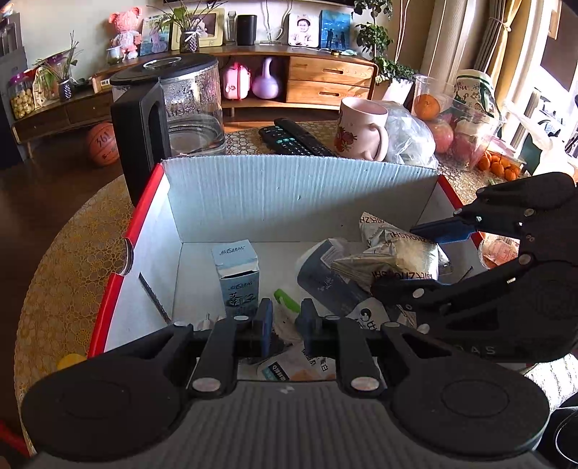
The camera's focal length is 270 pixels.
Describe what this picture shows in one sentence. A black robotic gripper reaches over an open bin of assorted items on a table, with a wooden sideboard, plants and household objects in the background.
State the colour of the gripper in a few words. Mostly black.
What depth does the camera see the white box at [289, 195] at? 25.8 centimeters
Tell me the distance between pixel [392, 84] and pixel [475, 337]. 170.3 centimeters
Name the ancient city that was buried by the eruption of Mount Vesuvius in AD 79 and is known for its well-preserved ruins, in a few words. Pompeii
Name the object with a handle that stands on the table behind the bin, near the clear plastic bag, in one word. Mug
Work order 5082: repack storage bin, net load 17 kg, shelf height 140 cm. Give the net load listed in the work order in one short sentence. The net load listed is 17 kg.
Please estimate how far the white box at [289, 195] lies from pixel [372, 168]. 8.3 centimeters
